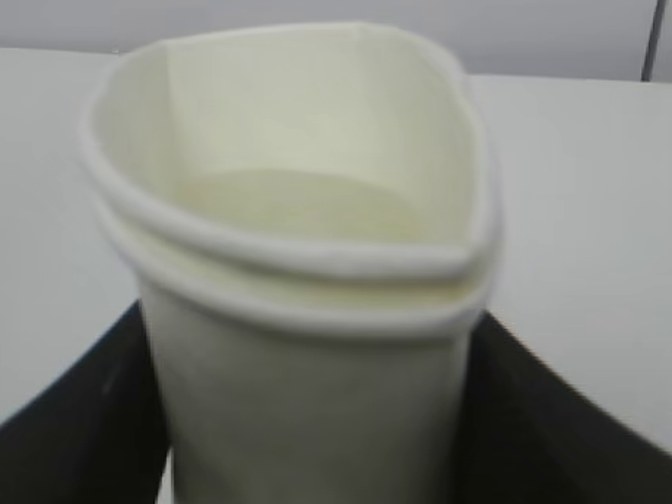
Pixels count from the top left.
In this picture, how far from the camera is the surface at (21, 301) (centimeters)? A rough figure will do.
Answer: Roughly 22 cm from the viewpoint.
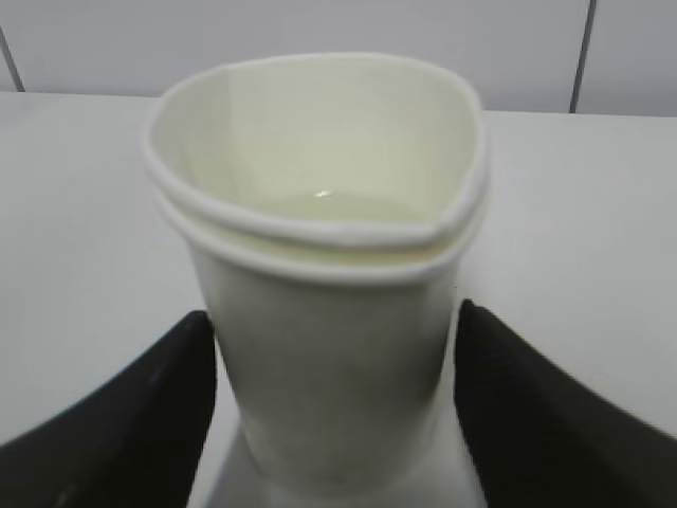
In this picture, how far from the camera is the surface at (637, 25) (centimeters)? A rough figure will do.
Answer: Roughly 29 cm from the viewpoint.
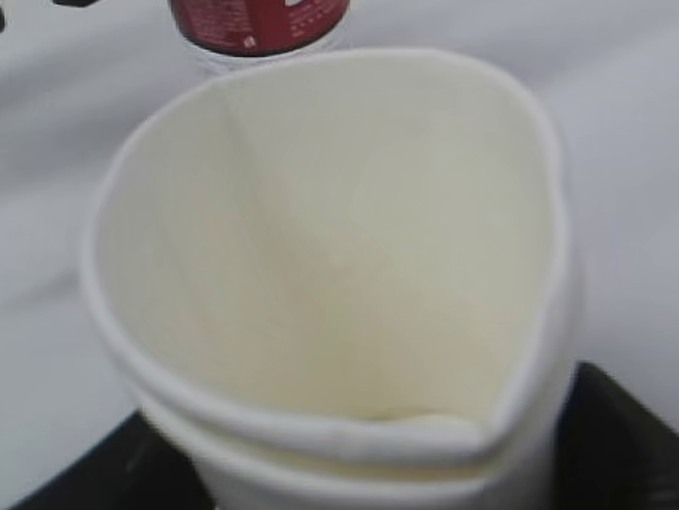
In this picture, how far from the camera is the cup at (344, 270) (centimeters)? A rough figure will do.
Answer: Roughly 14 cm from the viewpoint.
